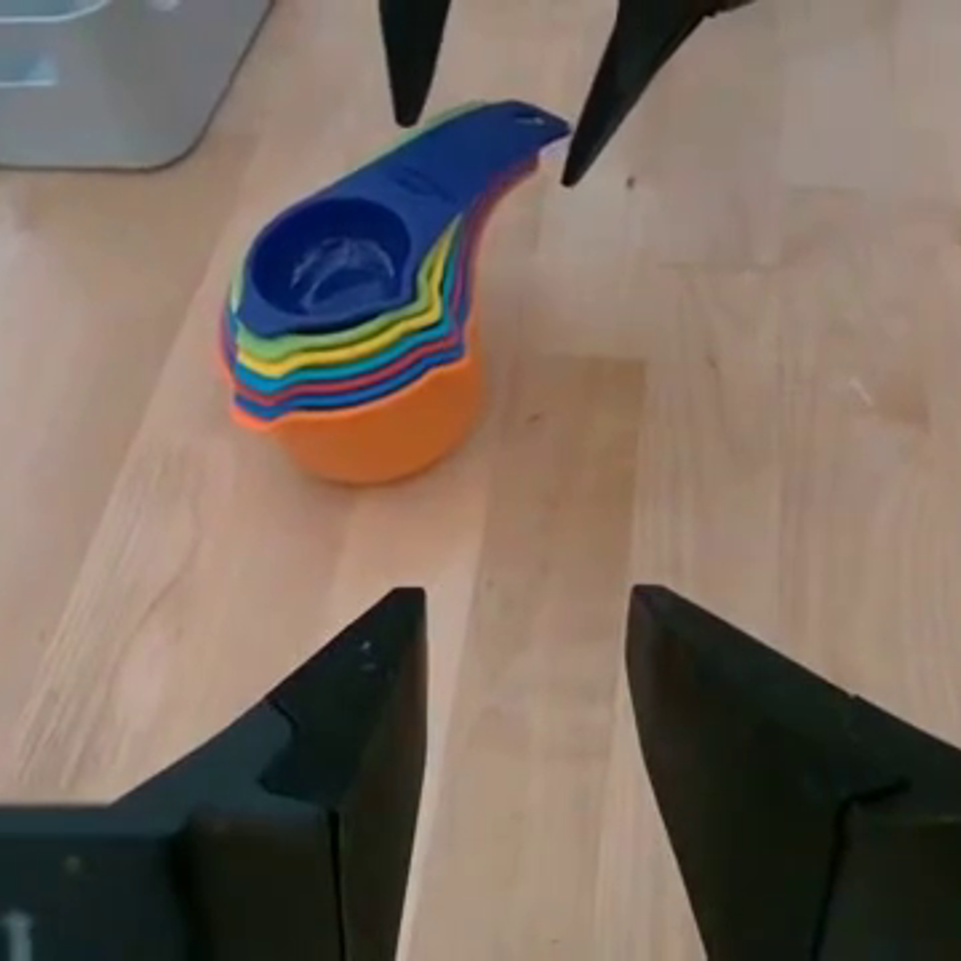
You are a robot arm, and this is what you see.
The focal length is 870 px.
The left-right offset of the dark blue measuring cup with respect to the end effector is 1.8 inches to the left.
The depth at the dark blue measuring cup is 10.9 inches.
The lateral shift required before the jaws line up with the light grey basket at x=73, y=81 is 6.9 inches to the left.
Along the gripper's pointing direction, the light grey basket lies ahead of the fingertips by 12.2 inches.
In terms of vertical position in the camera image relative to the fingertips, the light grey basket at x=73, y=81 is further up.
